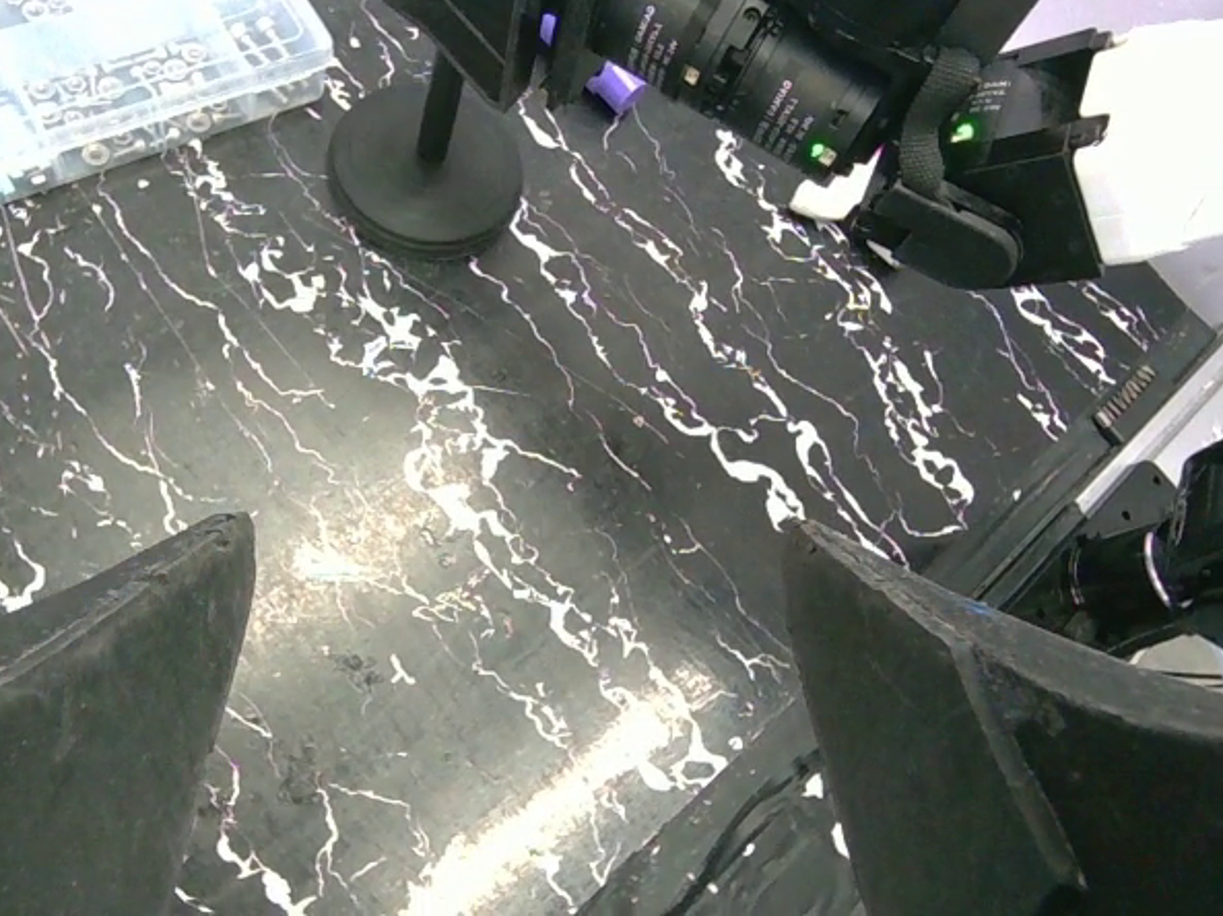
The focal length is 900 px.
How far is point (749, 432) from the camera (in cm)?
50.5
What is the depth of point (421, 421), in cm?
45.7
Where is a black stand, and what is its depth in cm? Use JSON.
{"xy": [425, 184], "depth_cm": 48.7}
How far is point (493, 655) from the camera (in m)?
0.43
